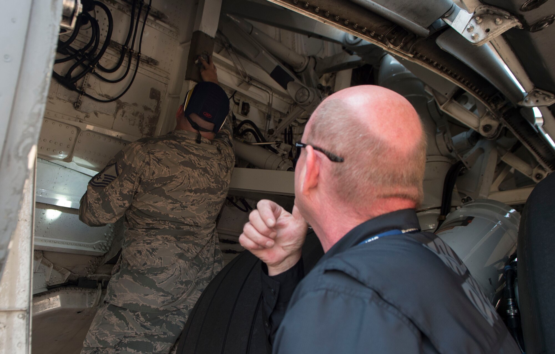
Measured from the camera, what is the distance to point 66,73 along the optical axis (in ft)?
7.93

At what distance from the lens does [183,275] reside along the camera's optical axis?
2.23m

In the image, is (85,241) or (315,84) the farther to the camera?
(315,84)

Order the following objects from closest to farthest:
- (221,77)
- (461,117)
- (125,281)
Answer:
(125,281), (461,117), (221,77)

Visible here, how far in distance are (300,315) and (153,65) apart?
8.72 feet

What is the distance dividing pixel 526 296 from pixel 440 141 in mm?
2051

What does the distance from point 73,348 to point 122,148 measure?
1.48 meters

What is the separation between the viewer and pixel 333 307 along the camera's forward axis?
636mm

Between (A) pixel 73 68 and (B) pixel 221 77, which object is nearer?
(A) pixel 73 68

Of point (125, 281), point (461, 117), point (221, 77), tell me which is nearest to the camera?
point (125, 281)

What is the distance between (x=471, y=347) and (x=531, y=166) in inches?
133

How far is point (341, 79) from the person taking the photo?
394 centimetres

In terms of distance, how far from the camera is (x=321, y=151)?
878 mm

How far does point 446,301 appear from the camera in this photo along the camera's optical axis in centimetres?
69

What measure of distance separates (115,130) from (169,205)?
831mm

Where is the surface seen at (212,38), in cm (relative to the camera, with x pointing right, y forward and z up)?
(-49, 282, 103)

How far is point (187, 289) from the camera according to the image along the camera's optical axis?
2.25 meters

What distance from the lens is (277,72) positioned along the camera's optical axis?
3.13 m

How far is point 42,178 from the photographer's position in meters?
2.41

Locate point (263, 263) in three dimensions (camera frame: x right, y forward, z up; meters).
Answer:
(-0.05, 1.20, -0.27)

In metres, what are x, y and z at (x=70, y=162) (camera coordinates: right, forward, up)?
(-1.37, 2.50, 0.10)

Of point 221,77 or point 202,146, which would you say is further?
point 221,77

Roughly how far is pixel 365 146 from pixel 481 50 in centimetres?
117
